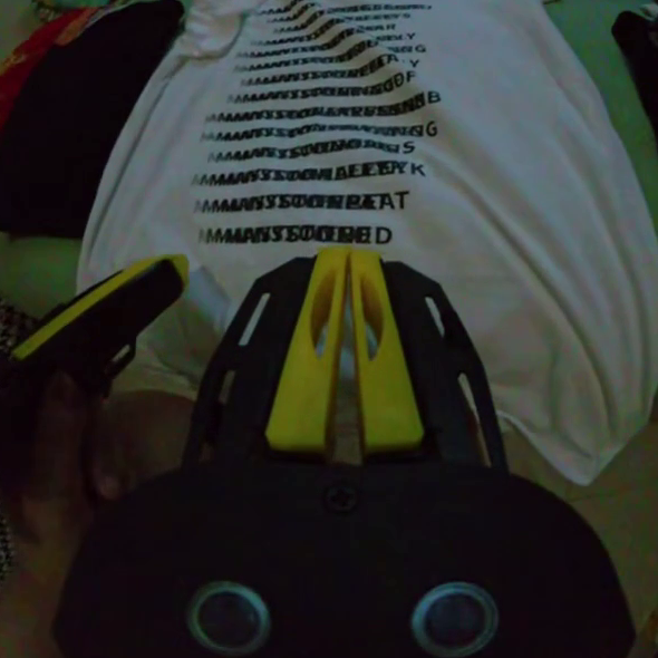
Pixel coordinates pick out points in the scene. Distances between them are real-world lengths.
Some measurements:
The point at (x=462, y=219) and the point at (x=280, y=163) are 18.1 cm apart.
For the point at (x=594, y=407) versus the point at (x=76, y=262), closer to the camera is the point at (x=594, y=407).
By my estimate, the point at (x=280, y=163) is 27.6 cm from the camera.
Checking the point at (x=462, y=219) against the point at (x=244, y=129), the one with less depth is the point at (x=462, y=219).
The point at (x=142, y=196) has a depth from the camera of 31.2 cm.
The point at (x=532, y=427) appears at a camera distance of 23.0 cm.
